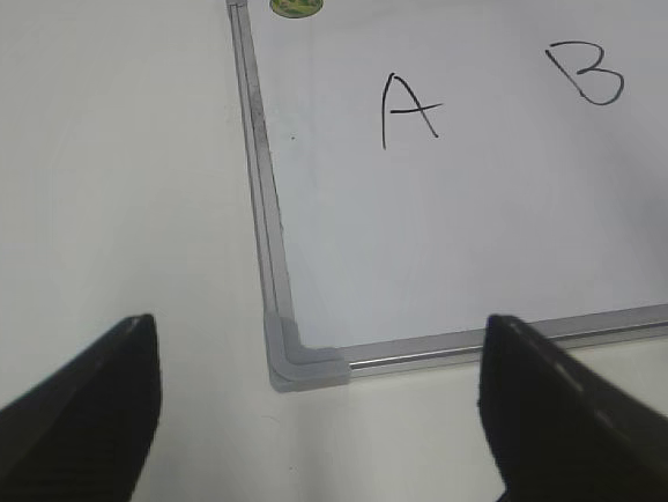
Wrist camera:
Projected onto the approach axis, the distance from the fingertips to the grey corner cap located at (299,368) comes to 19.1 centimeters.
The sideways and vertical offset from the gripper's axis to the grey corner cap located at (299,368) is 0.3 centimeters left and 14.2 centimeters down.
